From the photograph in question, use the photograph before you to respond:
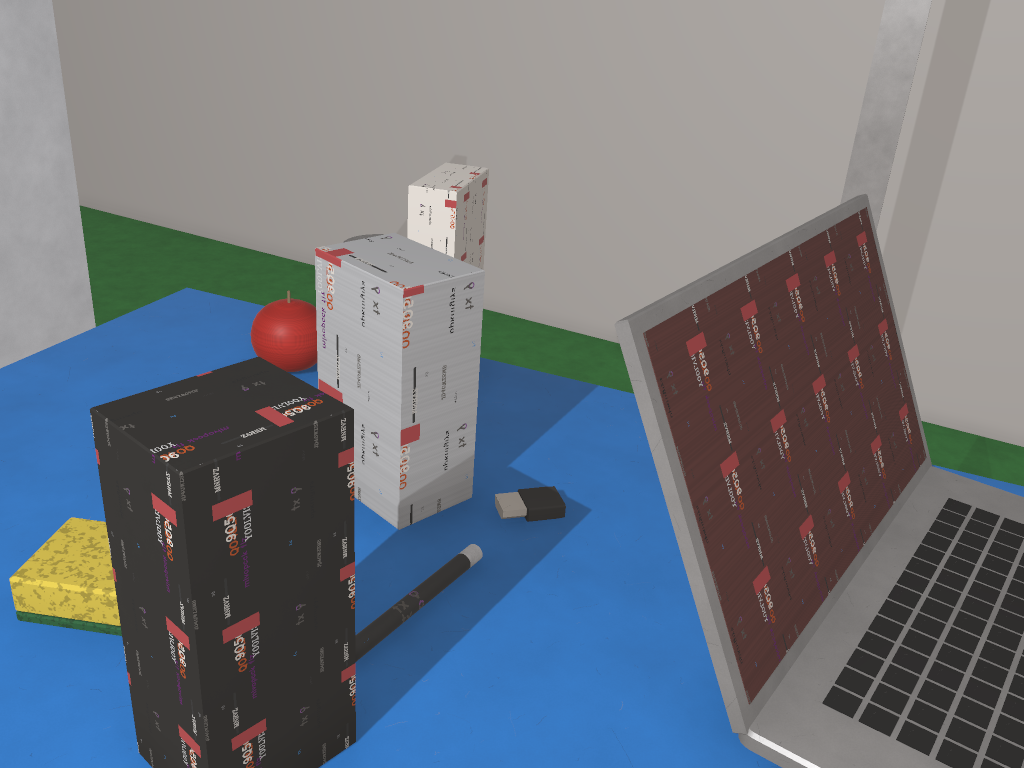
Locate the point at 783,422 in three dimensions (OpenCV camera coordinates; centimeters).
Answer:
(15.6, 2.2, 54.5)

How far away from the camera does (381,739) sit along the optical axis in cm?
46.8

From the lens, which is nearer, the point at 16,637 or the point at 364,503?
the point at 16,637

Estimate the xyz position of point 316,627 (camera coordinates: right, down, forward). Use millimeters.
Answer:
(-85, 106, 413)

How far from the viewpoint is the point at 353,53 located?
3.334m

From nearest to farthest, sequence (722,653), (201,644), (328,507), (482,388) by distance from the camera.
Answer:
(201,644) → (328,507) → (722,653) → (482,388)

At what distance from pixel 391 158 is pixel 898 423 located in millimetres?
2945

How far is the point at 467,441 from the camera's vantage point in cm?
64.3

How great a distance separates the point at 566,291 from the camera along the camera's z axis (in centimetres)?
328.3

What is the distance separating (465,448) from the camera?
0.645 metres

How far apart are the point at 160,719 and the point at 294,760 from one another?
63 mm

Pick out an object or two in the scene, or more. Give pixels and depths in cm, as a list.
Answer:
- plug (531, 504): 64.6 cm

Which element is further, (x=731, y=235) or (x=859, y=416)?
(x=731, y=235)

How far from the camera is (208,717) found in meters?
0.383

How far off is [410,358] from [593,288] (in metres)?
2.691

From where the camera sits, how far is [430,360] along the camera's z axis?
0.591 metres

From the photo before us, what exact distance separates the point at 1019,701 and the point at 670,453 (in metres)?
0.243

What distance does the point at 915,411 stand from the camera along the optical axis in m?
0.718
